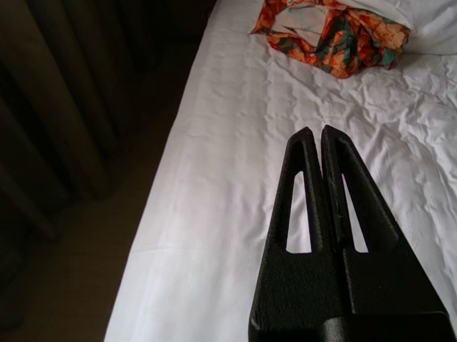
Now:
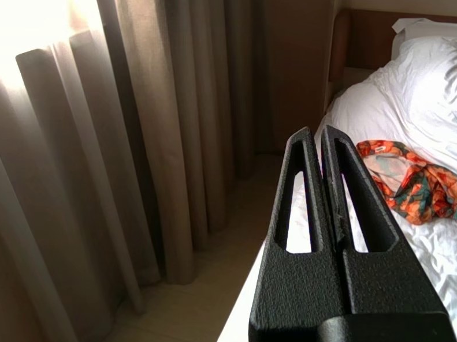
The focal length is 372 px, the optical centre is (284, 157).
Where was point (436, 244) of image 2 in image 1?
[366, 94]
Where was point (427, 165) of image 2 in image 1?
[348, 9]
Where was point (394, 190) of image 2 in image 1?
[314, 44]
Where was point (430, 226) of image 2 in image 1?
[357, 78]
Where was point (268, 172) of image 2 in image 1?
[176, 62]
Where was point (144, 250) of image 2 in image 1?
[34, 170]
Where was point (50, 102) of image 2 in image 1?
out of view
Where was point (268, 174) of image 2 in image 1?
[177, 64]
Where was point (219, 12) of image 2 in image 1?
out of view
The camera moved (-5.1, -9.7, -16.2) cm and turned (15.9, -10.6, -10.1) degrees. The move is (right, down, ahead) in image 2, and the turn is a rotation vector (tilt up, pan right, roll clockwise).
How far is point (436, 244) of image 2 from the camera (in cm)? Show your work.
Match in image 1: (366, 94)
Lens distortion: small
With the camera's turn undone = (366, 94) rotated by (-15.9, 10.6, 10.1) degrees = (443, 220)
Parallax in y = 220 - 244 = -24 px
Pixels from centre = 220 - 157 = 63 px
Depth = (focal length * move down - pixels from centre * move ahead) / parallax = (372 * (-9.7) - 63 * (-16.2)) / (-24) = (-3608.4 - (-1020.6)) / (-24) = -2587.8 / (-24) = 107.8 cm
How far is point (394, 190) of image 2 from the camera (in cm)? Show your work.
Match in image 1: (314, 44)
Lens distortion: small
With the camera's turn undone = (314, 44) rotated by (-15.9, 10.6, 10.1) degrees = (393, 161)
Parallax in y = 161 - 190 = -29 px
Pixels from centre = 161 - 157 = 4 px
Depth = (focal length * move down - pixels from centre * move ahead) / parallax = (372 * (-9.7) - 4 * (-16.2)) / (-29) = (-3608.4 - (-64.8)) / (-29) = -3543.6 / (-29) = 122.2 cm
